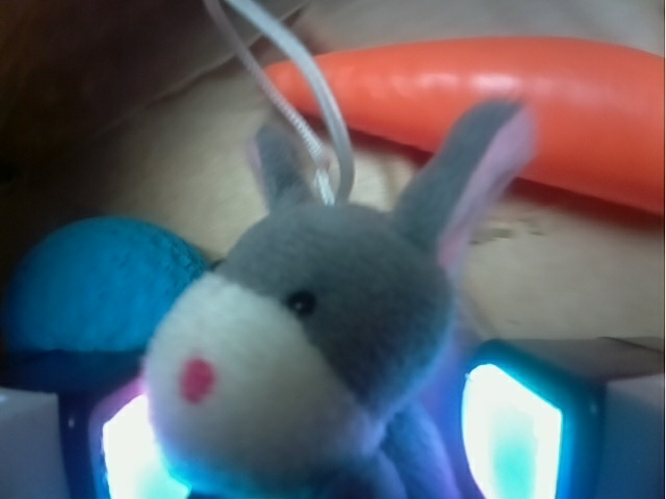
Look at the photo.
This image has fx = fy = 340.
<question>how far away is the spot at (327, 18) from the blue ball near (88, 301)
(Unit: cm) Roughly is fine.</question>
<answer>8</answer>
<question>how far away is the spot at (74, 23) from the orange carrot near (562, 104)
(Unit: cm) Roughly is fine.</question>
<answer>10</answer>
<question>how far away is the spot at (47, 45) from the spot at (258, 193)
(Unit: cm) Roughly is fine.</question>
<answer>6</answer>
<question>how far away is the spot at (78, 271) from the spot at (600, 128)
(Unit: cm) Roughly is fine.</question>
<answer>10</answer>
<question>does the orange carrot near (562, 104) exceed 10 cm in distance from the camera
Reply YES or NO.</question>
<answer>NO</answer>
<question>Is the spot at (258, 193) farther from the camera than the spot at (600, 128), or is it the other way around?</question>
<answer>spot at (258, 193)</answer>
